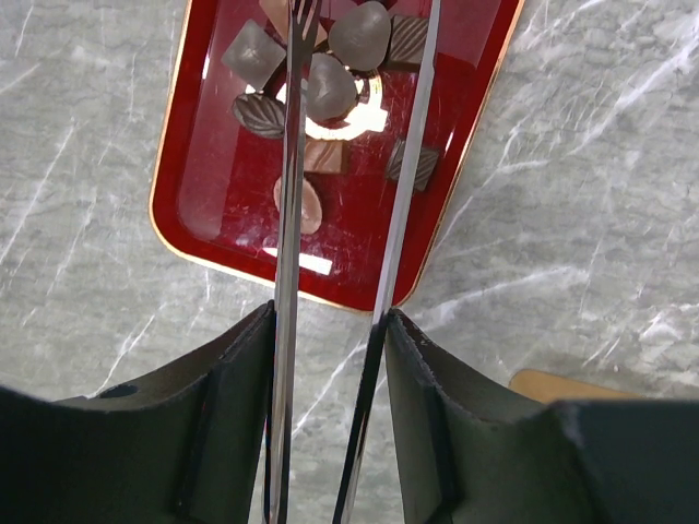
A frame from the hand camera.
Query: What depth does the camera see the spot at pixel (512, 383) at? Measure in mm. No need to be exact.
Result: About 286 millimeters.
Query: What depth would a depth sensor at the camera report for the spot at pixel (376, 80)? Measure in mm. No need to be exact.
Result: That's 244 millimeters.
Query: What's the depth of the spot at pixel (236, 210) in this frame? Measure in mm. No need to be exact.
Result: It's about 269 millimeters away.
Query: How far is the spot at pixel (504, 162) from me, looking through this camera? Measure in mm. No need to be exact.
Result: That's 254 millimeters.
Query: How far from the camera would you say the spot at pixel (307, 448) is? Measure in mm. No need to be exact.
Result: 315 millimeters from the camera.
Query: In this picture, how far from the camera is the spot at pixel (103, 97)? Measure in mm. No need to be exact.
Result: About 260 millimeters.
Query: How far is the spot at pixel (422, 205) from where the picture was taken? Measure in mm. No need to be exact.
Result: 257 millimeters.
